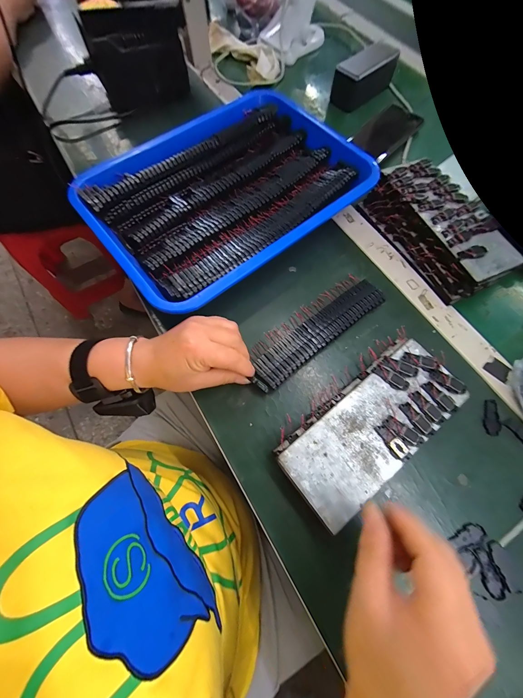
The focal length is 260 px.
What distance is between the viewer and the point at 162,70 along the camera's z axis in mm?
443

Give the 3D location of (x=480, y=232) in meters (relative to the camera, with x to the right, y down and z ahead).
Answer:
(0.271, -0.144, 0.322)

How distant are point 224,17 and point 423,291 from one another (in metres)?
0.86

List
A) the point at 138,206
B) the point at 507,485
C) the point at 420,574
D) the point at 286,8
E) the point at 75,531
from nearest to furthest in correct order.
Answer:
the point at 420,574 → the point at 75,531 → the point at 507,485 → the point at 138,206 → the point at 286,8

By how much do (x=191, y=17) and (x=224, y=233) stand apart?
0.46 meters

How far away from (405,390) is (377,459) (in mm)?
76

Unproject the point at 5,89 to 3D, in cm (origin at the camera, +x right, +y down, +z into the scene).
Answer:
(-56.5, -57.2, 57.2)

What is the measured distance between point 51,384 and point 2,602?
0.20m

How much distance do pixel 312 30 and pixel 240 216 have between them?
0.56 meters

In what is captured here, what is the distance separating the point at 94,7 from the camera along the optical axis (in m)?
0.39

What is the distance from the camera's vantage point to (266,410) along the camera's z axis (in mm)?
288

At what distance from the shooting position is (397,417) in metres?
0.26

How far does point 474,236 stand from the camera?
0.32 m

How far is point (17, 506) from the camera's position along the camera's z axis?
16.7cm

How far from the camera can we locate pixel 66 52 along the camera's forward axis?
0.57m

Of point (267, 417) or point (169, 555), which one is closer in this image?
point (169, 555)

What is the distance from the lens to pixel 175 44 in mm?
425

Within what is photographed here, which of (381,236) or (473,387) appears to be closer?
(473,387)

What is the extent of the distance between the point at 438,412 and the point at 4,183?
1.16 meters

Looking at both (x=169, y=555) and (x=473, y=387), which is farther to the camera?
(x=473, y=387)

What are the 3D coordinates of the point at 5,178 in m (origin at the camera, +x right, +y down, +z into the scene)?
(-0.713, -0.473, 0.723)

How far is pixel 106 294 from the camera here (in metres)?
1.12

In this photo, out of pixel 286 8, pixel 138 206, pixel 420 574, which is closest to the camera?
pixel 420 574
